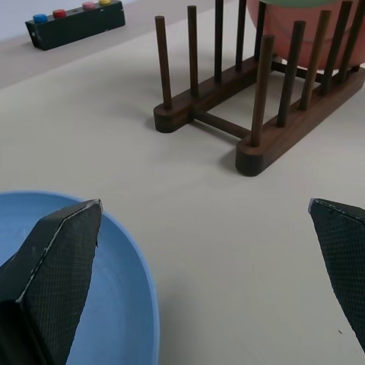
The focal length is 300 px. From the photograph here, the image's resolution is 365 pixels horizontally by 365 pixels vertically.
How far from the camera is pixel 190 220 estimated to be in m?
0.200

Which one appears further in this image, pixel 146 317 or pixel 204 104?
pixel 204 104

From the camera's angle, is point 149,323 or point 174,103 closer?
point 149,323

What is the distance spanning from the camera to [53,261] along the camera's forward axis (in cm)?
6.6

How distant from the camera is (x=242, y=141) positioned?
235 millimetres

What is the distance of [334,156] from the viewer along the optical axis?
0.243 metres

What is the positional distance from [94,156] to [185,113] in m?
0.096

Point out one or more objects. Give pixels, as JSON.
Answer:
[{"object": "rack", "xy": [253, 99]}]

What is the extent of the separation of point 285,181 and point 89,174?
152 mm

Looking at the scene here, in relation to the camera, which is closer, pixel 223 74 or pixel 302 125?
pixel 302 125

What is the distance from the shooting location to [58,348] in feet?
0.217

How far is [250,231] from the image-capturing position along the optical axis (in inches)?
7.48

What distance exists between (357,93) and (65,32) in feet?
1.524

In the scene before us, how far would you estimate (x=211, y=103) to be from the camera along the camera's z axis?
314mm

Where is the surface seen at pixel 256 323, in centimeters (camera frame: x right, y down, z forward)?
(3.5, 6.8, 14.5)

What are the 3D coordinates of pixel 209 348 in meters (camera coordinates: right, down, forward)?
(0.013, 0.076, 0.137)

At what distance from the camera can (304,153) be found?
0.250m

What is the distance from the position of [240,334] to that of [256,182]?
0.114 metres
